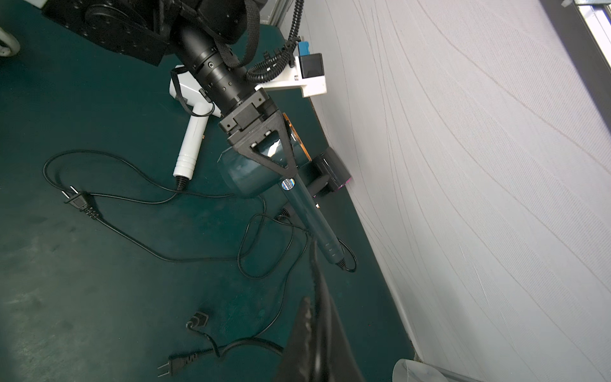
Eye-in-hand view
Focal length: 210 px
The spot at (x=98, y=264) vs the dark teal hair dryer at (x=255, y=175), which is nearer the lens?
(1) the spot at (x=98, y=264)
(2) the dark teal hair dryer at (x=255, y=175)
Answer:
2
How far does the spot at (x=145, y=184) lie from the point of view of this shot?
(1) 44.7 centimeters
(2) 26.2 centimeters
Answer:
1
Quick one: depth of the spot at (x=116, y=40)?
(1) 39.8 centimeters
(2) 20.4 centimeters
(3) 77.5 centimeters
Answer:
2
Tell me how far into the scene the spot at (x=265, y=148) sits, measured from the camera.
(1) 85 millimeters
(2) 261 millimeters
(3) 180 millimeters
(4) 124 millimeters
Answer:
2
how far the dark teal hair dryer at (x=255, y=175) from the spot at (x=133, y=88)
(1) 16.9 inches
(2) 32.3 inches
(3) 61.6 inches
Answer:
1
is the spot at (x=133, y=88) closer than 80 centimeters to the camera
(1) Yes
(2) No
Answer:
1
